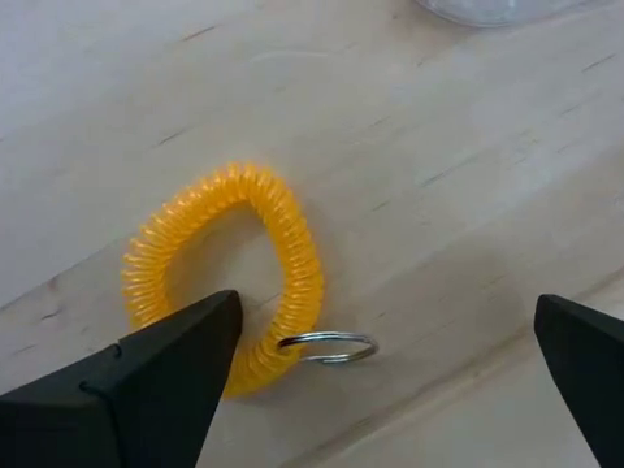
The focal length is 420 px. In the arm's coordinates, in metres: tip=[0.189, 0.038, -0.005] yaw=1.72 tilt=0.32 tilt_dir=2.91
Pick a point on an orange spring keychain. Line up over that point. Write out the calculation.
Orange spring keychain: pixel (248, 183)
Spot straight below the gripper: (390, 311)
Offset right in the image: about -0.036 m
Offset up in the image: about 0.033 m
Image right, in the arm's axes = (cos(yaw), sin(yaw)) = (cos(1.72), sin(1.72)) = (-0.149, 0.989)
Image up, in the arm's axes = (-sin(yaw), cos(yaw)) = (-0.989, -0.149)
Move = offset right * image right + offset up * image up = -0.036 * (-0.149, 0.989) + 0.033 * (-0.989, -0.149) = (-0.027, -0.041) m
Target = tip + move = (0.189, 0.038) + (-0.027, -0.041) = (0.162, -0.003) m
Length of the move = sqrt((-0.027)^2 + (-0.041)^2) = 0.049 m
Already lined up (within 0.02 m)? 0.049 >= 0.02, so no
